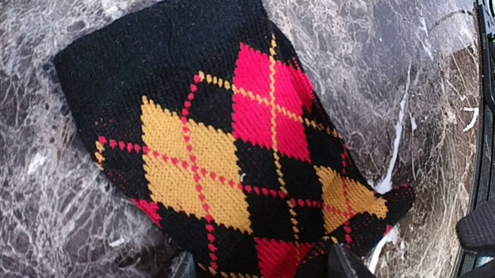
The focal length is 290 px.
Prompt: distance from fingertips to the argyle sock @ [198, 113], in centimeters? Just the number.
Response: 5.9

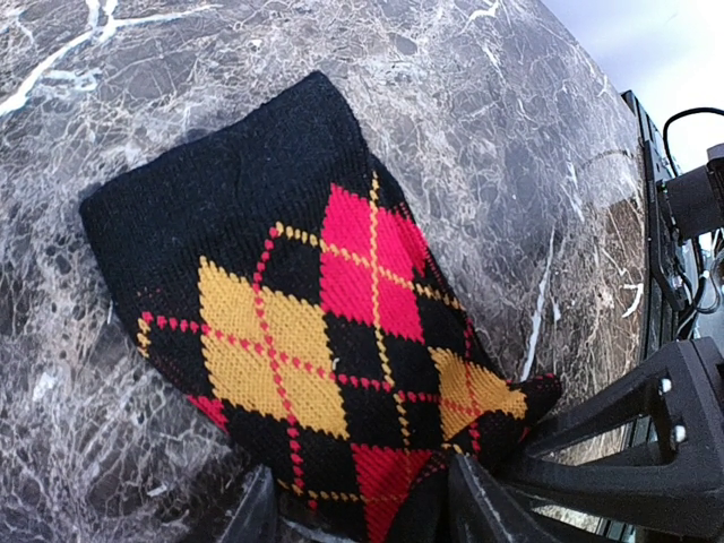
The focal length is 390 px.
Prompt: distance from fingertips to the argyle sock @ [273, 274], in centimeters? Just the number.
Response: 6.1

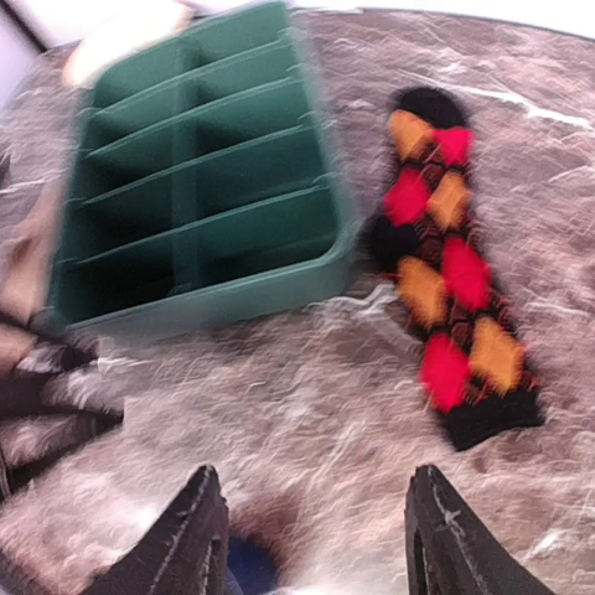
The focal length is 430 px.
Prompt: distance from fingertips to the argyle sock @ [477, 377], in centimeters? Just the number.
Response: 20.9

